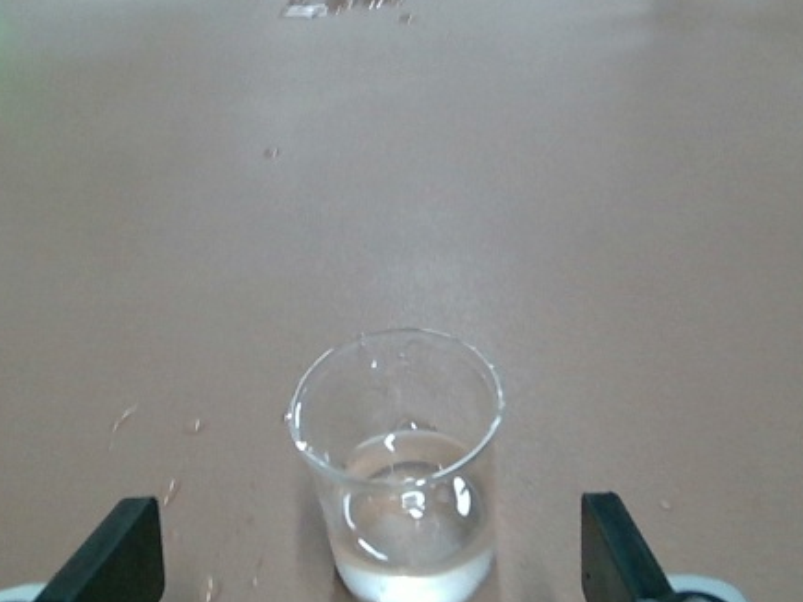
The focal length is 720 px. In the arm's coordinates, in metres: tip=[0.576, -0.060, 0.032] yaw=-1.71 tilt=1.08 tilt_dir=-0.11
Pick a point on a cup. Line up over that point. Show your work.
Cup: at (394, 416)
Spot straight below the gripper: (378, 524)
Error right in the image: about 0.003 m
Error up in the image: about 0.045 m
Image right, in the arm's axes = (cos(yaw), sin(yaw)) = (cos(-1.71), sin(-1.71)) = (-0.139, -0.990)
Image up, in the arm's axes = (-sin(yaw), cos(yaw)) = (0.990, -0.139)
Move = error right * image right + error up * image up = 0.003 * (-0.139, -0.990) + 0.045 * (0.990, -0.139) = (0.044, -0.009) m
Target = tip + move = (0.576, -0.060) + (0.044, -0.009) = (0.620, -0.069) m
Length of the move = sqrt(0.044^2 + (-0.009)^2) = 0.045 m
Already lined up (within 0.02 m)? 0.045 >= 0.02, so no
